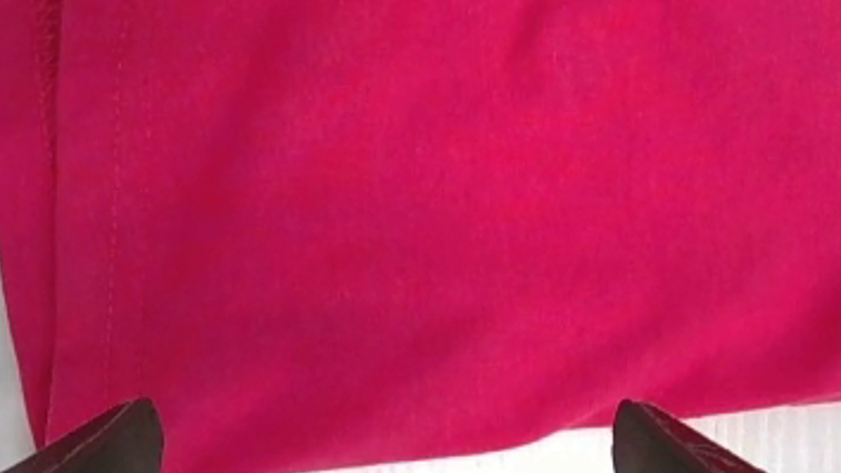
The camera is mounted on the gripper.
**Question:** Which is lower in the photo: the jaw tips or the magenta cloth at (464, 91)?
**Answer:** the jaw tips

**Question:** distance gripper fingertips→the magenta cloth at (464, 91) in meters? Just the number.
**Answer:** 0.100

